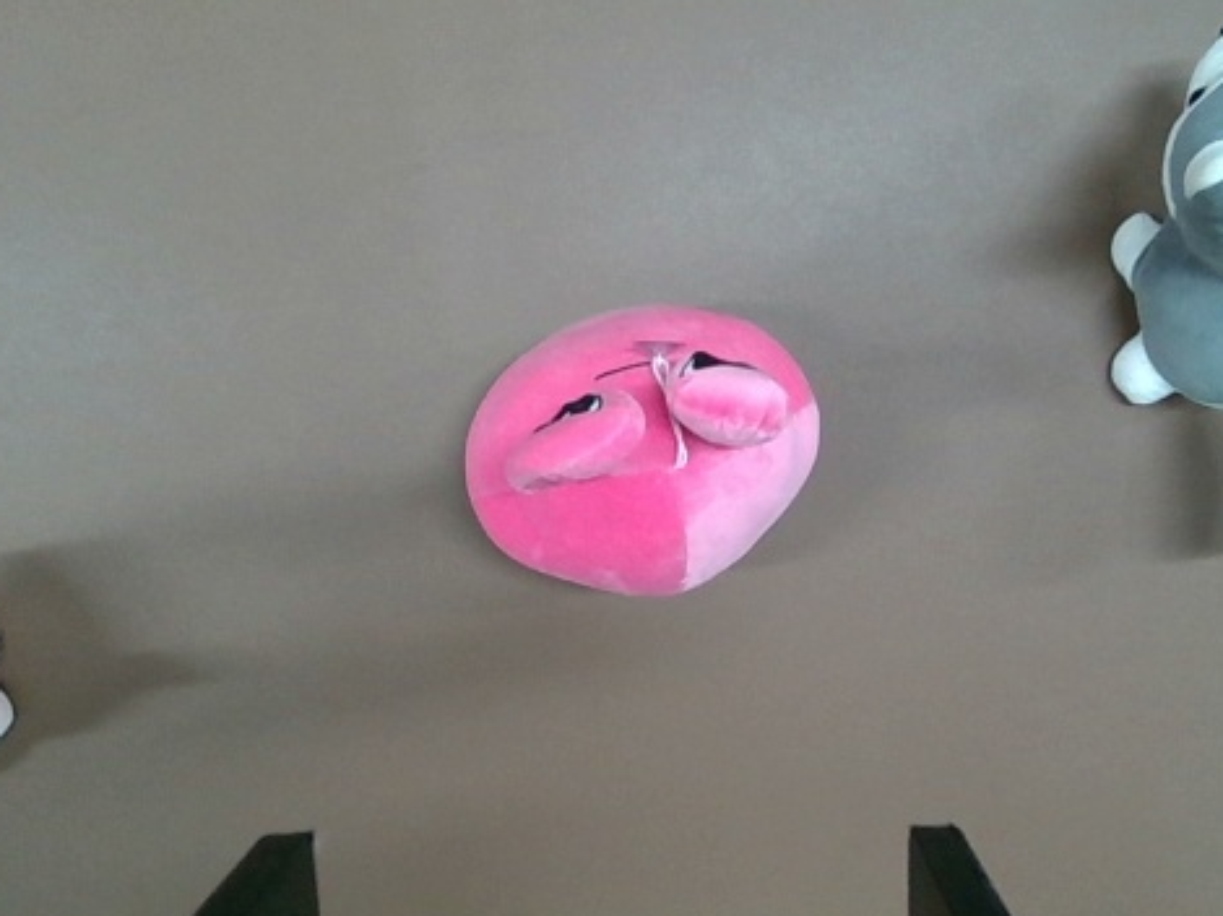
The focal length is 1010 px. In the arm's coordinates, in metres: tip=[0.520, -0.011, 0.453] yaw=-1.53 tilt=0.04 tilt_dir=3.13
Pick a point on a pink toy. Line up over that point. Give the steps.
Pink toy: at (636, 451)
Going straight down, the gripper lands at: (651, 504)
Error right in the image ≈ -0.006 m
Error up in the image ≈ 0.027 m
Image right, in the arm's axes = (cos(yaw), sin(yaw)) = (cos(-1.53), sin(-1.53)) = (0.041, -0.999)
Image up, in the arm's axes = (-sin(yaw), cos(yaw)) = (0.999, 0.041)
Move = error right * image right + error up * image up = -0.006 * (0.041, -0.999) + 0.027 * (0.999, 0.041) = (0.027, 0.007) m
Goal = tip + move = (0.520, -0.011) + (0.027, 0.007) = (0.547, -0.004) m
Length of the move = sqrt(0.027^2 + 0.007^2) = 0.028 m
Lined up before the move (within 0.02 m)? 0.028 >= 0.02, so no
